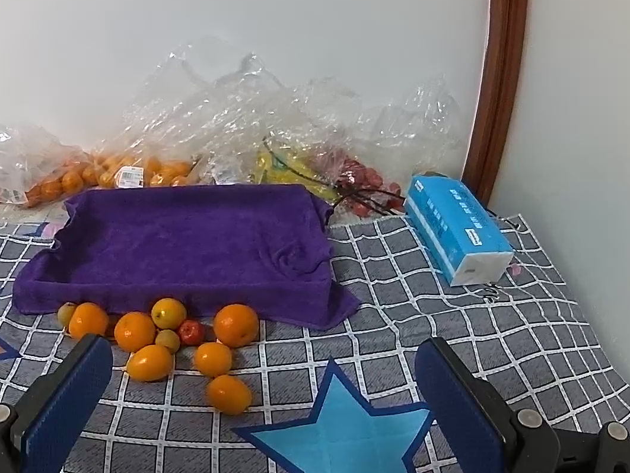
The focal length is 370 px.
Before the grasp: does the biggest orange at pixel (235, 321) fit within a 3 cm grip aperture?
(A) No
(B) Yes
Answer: (A) No
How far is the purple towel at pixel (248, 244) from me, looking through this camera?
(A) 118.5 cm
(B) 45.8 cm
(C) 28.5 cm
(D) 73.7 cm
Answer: (B) 45.8 cm
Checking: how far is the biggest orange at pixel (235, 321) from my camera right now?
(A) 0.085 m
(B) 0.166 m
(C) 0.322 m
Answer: (C) 0.322 m
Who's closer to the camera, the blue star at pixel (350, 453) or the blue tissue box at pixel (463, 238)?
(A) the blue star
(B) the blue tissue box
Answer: (A) the blue star
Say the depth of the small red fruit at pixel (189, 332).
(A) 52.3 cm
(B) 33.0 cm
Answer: (B) 33.0 cm
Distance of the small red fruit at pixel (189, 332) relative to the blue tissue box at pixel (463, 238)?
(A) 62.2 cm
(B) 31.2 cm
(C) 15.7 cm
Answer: (B) 31.2 cm
